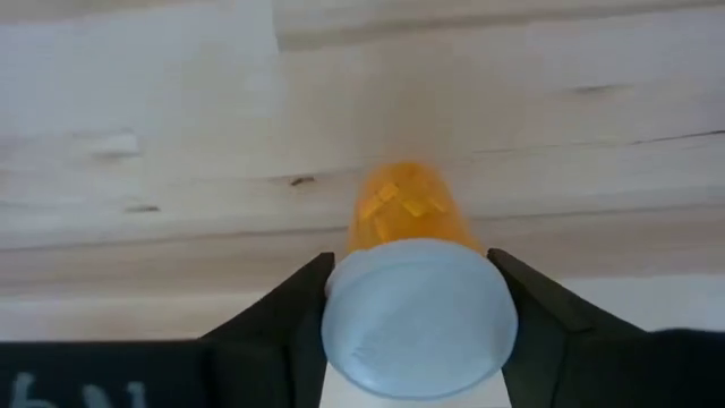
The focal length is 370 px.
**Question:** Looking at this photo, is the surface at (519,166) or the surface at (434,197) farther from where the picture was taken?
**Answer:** The surface at (519,166) is further away.

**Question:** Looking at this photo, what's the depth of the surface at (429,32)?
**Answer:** Close to 13.3 cm.

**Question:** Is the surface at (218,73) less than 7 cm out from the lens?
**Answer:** Nope

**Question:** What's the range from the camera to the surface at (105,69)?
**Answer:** It's roughly 14.6 cm from the lens.

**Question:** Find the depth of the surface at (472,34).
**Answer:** It's 13.2 cm away.

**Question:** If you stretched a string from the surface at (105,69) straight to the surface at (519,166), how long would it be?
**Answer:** About 17.2 cm apart.

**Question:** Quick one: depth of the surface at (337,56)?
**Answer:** It's about 13.8 cm away.

